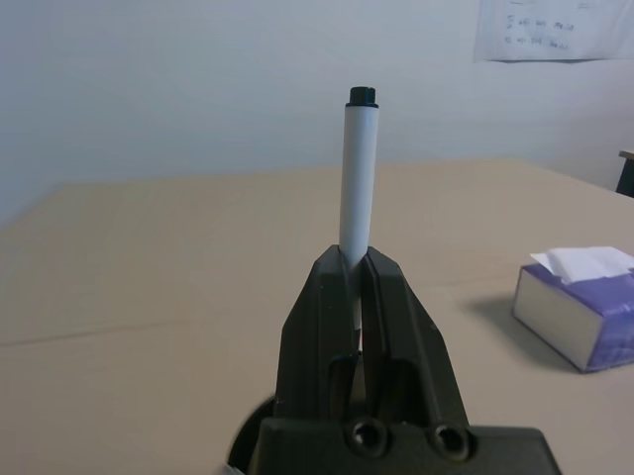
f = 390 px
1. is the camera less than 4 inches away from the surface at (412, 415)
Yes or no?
Yes.
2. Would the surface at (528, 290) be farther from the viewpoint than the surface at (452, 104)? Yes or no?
No.
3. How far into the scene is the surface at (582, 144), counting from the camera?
48.3 inches.
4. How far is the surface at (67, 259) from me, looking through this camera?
22.2 inches.
